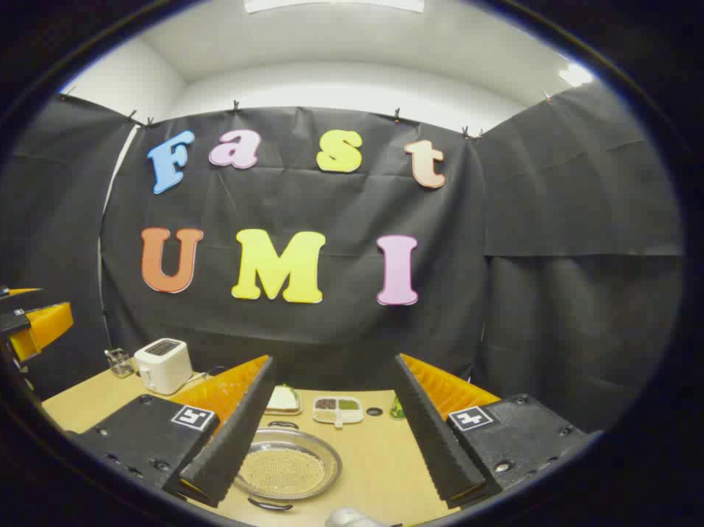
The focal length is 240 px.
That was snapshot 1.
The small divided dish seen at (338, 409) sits 60.8 centimeters from the camera.
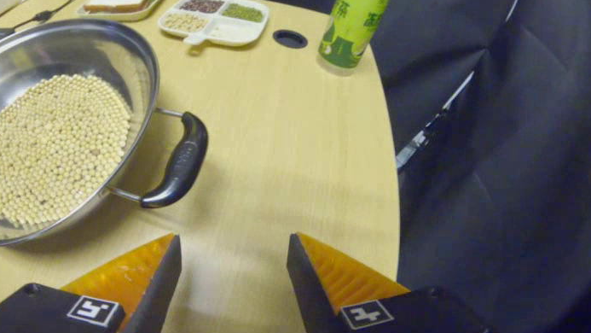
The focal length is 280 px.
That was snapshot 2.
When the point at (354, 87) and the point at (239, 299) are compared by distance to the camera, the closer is the point at (239, 299).
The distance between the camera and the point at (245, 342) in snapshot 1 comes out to 82.4 centimeters.
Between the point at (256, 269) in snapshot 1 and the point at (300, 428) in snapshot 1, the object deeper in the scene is the point at (256, 269) in snapshot 1.
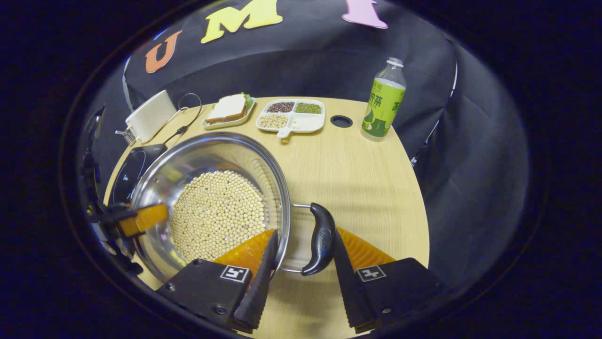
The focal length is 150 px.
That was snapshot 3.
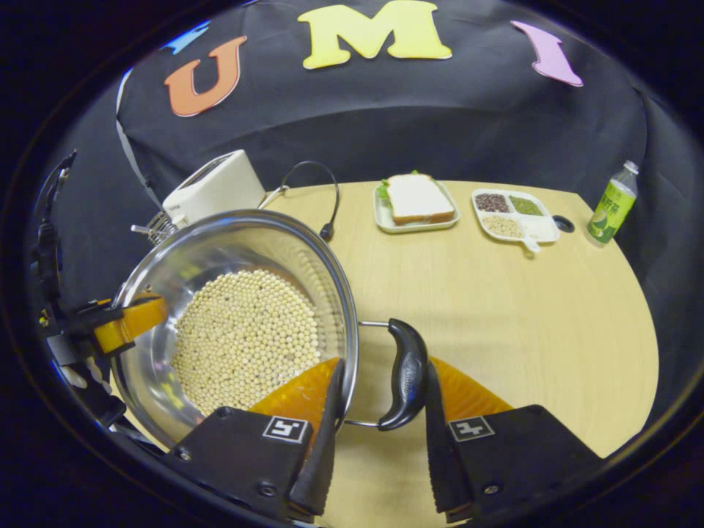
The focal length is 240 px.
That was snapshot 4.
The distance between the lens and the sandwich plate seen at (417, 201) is 38.3 centimeters.
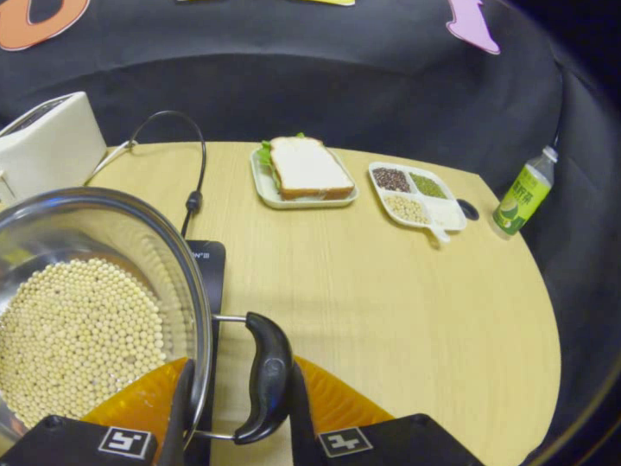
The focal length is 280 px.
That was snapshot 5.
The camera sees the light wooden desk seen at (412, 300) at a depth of 31.5 centimeters.
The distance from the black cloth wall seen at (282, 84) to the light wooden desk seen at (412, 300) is 50.4 centimeters.
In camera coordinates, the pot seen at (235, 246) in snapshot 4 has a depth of 22.9 centimeters.
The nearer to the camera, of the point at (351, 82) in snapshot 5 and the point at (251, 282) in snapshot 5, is the point at (251, 282) in snapshot 5.
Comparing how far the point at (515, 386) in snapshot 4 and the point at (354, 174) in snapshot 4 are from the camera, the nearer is the point at (515, 386) in snapshot 4.
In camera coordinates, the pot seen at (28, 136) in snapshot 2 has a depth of 18.5 centimeters.
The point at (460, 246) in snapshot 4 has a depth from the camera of 35.0 centimeters.
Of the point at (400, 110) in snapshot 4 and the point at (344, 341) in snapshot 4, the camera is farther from the point at (400, 110) in snapshot 4.
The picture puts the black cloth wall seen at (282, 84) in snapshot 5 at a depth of 50.4 centimeters.
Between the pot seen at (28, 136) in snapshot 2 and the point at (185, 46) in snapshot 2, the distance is 25.1 centimeters.
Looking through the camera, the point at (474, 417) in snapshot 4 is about 6.5 centimeters away.
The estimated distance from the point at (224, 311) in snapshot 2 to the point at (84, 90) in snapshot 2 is 30.0 centimeters.
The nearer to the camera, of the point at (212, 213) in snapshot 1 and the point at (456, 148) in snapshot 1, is the point at (212, 213) in snapshot 1.
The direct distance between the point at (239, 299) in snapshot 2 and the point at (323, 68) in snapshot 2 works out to 33.1 centimeters.
